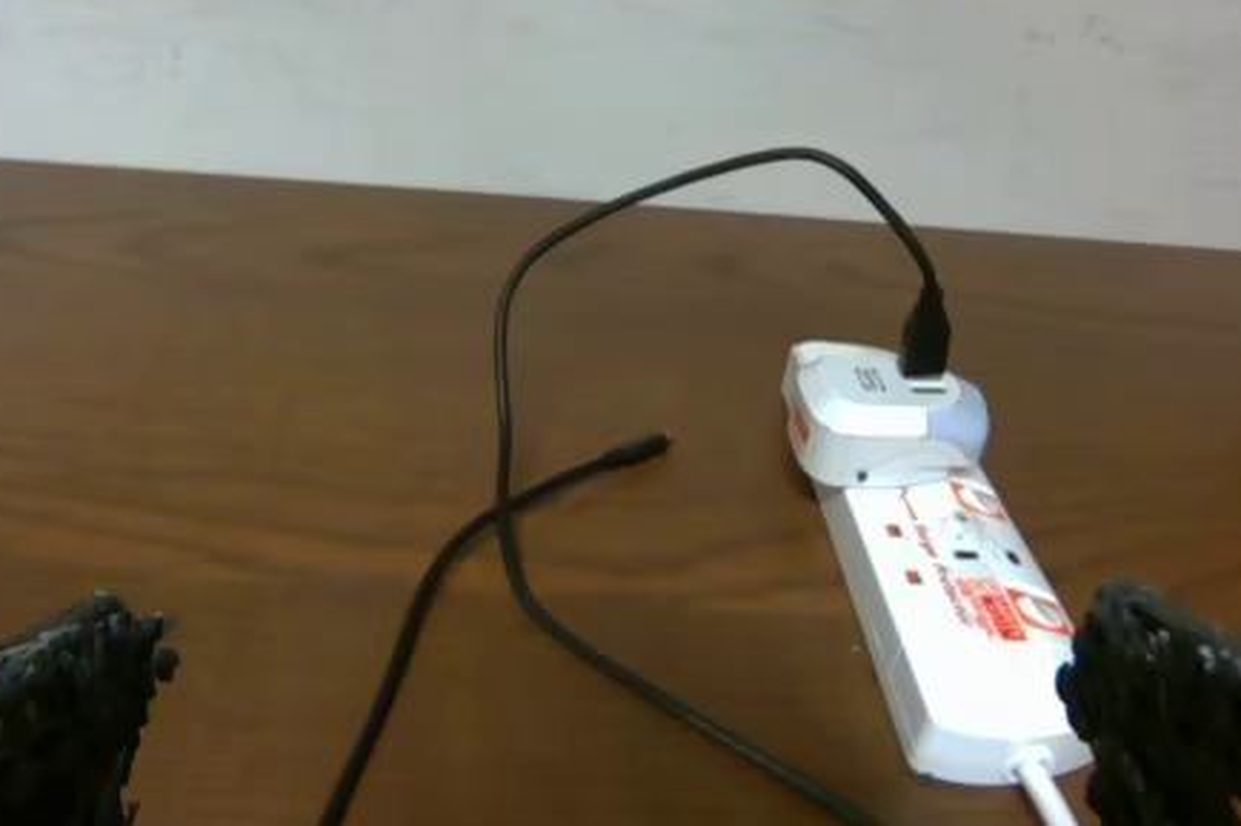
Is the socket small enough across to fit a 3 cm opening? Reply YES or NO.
NO
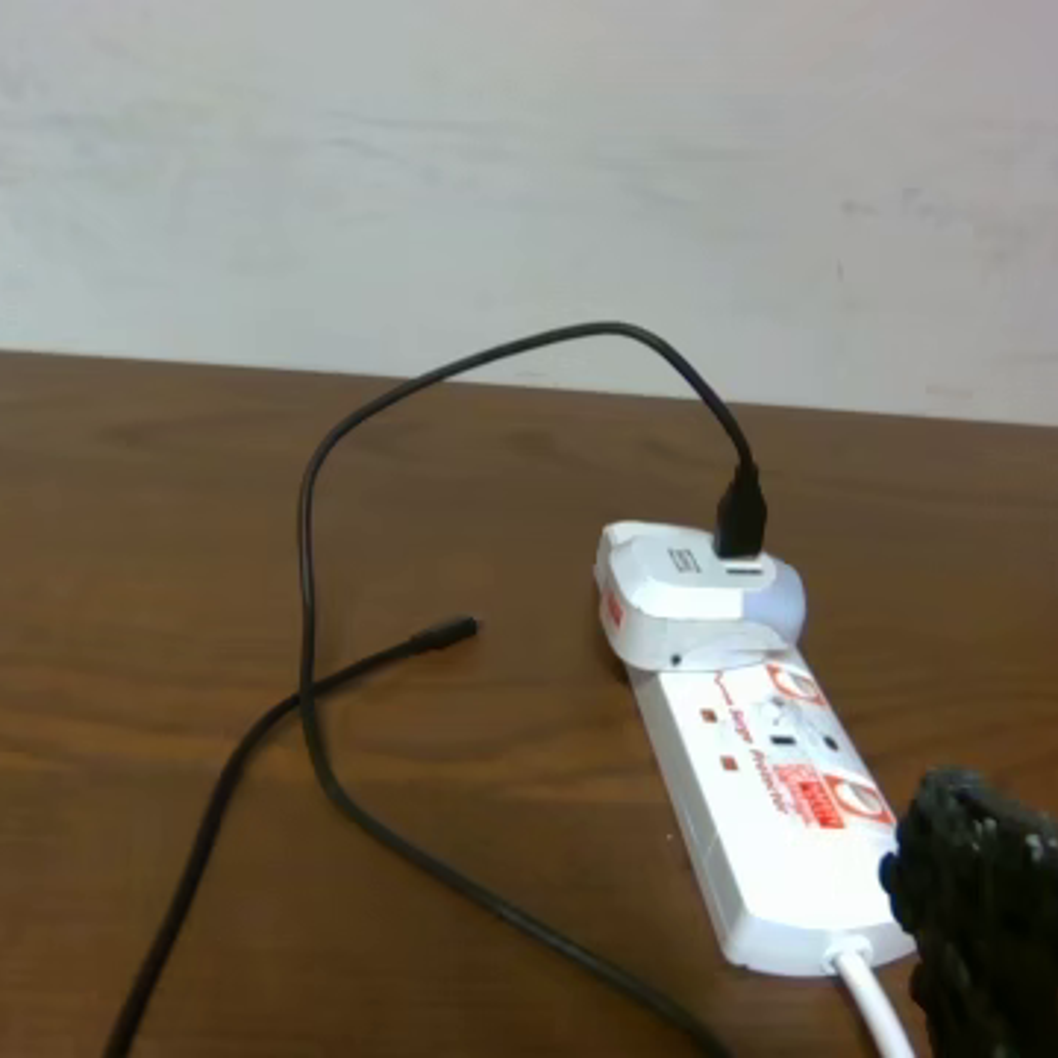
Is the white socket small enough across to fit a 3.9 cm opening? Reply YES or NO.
NO
